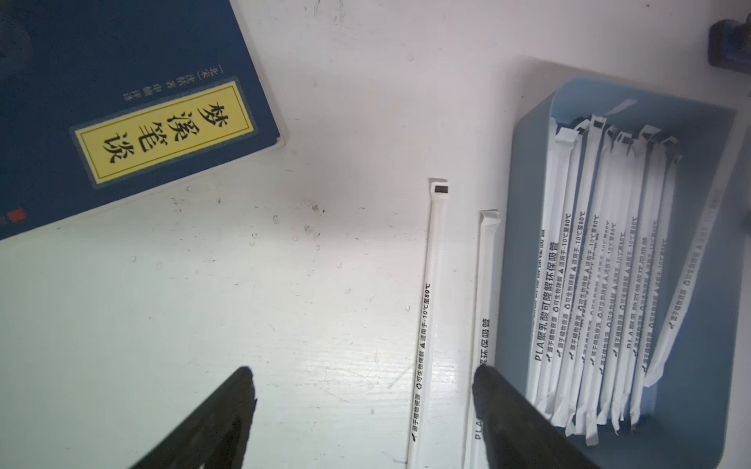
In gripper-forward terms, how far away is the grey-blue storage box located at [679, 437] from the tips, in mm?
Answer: 64mm
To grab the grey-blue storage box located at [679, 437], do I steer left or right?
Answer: Right
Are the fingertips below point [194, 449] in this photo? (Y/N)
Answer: N
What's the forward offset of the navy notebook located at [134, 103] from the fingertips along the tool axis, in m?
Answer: 0.106m
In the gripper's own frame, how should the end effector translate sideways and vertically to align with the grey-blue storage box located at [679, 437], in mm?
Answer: Right by 265mm and down by 162mm
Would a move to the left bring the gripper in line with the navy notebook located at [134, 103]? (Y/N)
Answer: Y
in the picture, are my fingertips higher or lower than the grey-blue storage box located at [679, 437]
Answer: Higher
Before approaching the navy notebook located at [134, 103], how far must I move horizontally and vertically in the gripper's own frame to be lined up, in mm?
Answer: Left by 138mm and up by 81mm
